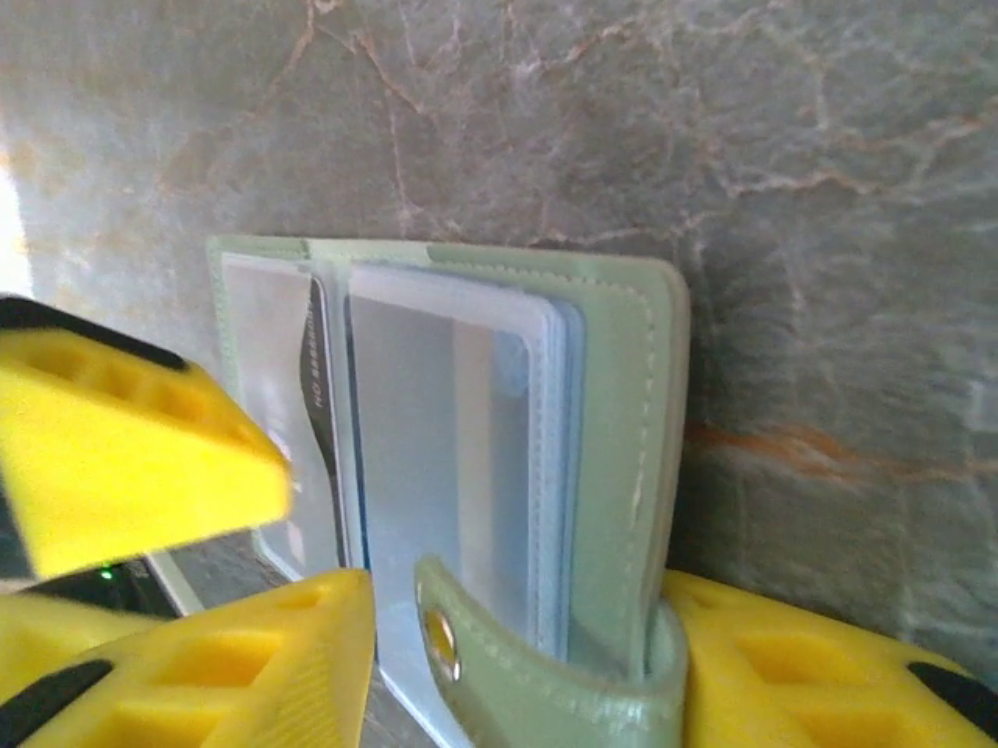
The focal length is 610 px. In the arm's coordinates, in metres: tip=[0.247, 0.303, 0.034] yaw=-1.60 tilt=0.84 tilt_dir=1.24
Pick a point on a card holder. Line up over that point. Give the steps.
Card holder: pixel (615, 694)
Going straight down, the gripper lands at: (507, 598)
Offset right in the image ≈ 0.026 m
Offset up in the image ≈ 0.005 m (measured in the arm's xy plane; from this camera angle, the point appears below the landing spot)
Image right, in the arm's axes = (cos(yaw), sin(yaw)) = (cos(-1.60), sin(-1.60)) = (-0.029, -1.000)
Image up, in the arm's axes = (-sin(yaw), cos(yaw)) = (1.000, -0.029)
Move = offset right × image right + offset up × image up = 0.026 × (-0.029, -1.000) + 0.005 × (1.000, -0.029) = (0.004, -0.026) m
Target = tip + move = (0.247, 0.303) + (0.004, -0.026) = (0.251, 0.277) m
Distance to move = √(0.004² + (-0.026)²) = 0.026 m
Already lined up (within 0.02 m)? 0.026 ≥ 0.02, so no
